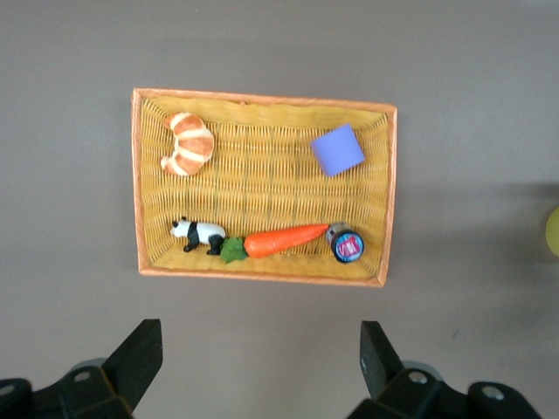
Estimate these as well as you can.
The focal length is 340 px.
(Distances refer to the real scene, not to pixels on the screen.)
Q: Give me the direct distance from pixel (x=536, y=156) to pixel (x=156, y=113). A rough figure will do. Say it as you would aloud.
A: Sixty-five centimetres.
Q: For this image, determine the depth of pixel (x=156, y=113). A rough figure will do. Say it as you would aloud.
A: Fifty-three centimetres.
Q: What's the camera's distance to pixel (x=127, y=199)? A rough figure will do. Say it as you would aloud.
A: Fifty-eight centimetres.
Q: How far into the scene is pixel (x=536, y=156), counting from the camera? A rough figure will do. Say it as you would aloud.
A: Fifty-eight centimetres.
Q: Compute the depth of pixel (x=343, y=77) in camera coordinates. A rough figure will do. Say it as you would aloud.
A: Fifty-six centimetres.
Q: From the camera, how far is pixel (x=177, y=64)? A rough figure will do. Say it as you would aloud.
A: Fifty-five centimetres.
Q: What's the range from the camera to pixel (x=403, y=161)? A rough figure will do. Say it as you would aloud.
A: Fifty-eight centimetres.
